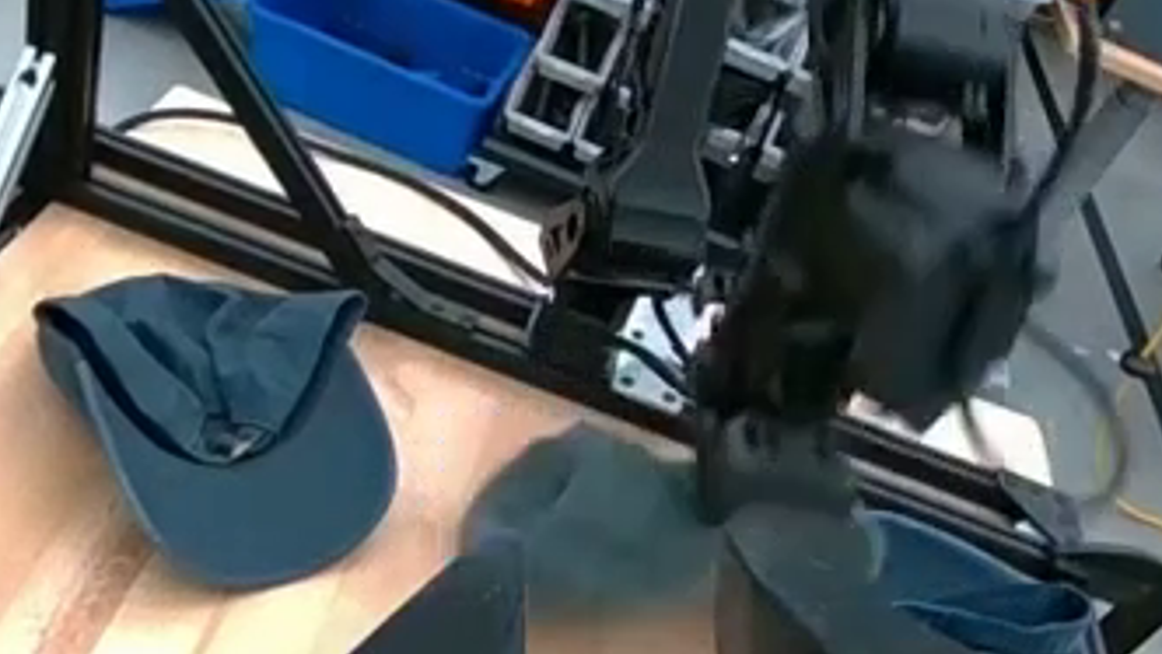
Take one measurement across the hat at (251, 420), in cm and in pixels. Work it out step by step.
Actual size ≈ 15.1 cm
Edges: (107, 451), (371, 396)
Size in the image = √((371 - 107)² + (451 - 396)²) = 270 px
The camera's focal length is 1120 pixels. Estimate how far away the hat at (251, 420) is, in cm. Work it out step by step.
Depth = focal length × actual size / size in the image = 1120 × 15.1 / 270 = 62.6 cm
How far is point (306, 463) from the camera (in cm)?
62.9
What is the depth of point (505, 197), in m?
2.496
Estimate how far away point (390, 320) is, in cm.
75.4
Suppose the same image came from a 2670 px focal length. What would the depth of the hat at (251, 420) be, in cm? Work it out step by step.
Depth = focal length × actual size / size in the image = 2670 × 15.1 / 270 = 149.3 cm
